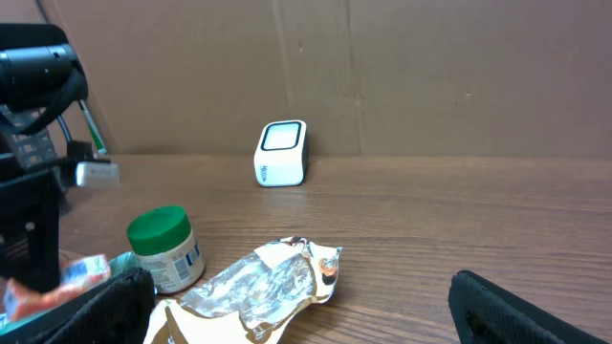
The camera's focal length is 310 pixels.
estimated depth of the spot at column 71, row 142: 30.4 centimetres.
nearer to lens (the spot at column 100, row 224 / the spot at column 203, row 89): The spot at column 100, row 224.
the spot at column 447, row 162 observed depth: 55.5 centimetres.
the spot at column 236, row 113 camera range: 72.4 centimetres.
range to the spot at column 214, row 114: 75.2 centimetres.
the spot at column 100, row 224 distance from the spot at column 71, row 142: 29.9 centimetres.
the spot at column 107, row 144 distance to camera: 97.8 centimetres.
